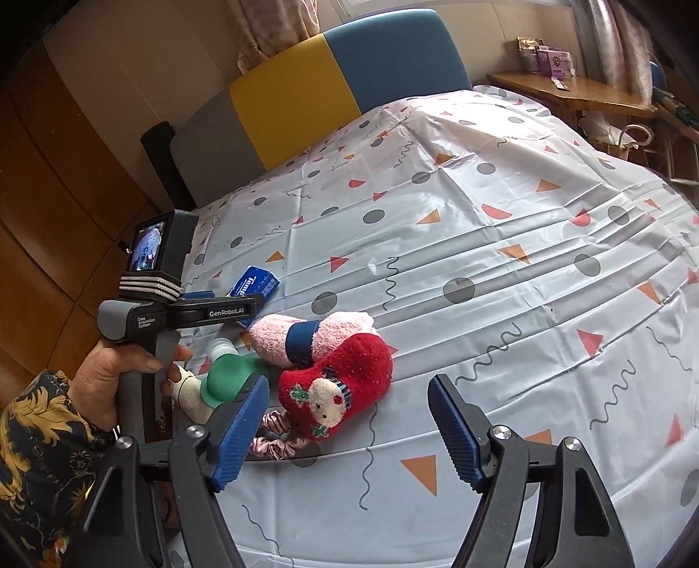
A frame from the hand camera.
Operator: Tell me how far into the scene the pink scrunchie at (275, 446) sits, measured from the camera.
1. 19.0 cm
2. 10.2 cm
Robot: 1
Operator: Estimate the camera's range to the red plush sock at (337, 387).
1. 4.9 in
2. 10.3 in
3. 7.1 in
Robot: 3
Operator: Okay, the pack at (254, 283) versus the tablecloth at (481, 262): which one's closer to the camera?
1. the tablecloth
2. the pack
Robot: 1
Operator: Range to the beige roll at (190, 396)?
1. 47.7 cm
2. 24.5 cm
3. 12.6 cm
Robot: 2
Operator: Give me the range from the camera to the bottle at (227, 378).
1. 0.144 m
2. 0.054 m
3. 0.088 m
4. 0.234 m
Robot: 4
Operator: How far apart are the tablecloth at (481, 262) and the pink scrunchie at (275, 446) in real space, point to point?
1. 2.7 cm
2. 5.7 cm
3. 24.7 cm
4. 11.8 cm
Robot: 3
